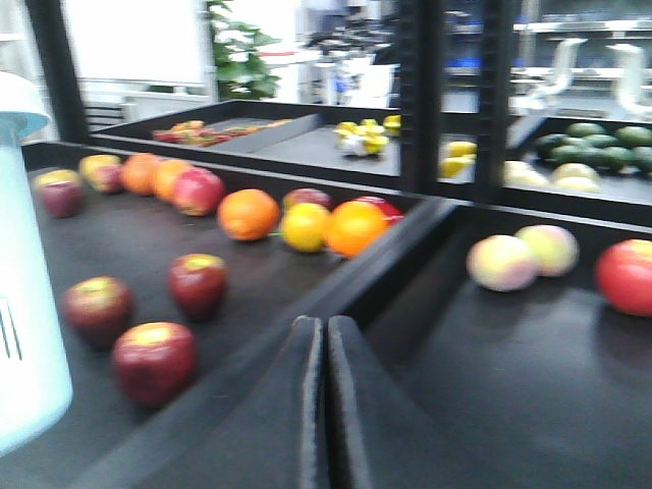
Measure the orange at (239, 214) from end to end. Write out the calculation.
Physical size: about 10.9 cm
Endpoints: (217, 214), (279, 214)
Size in the image = 279 - 217 = 62 px
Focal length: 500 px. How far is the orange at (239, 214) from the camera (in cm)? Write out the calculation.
Distance = focal length * physical size / size in the image = 500 * 10.9 / 62 = 87.9 cm
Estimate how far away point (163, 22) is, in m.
2.004
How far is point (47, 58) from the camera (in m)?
1.361
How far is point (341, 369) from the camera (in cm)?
9.2
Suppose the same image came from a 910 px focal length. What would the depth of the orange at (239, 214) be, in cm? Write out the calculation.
Distance = focal length * physical size / size in the image = 910 * 10.9 / 62 = 160.0 cm
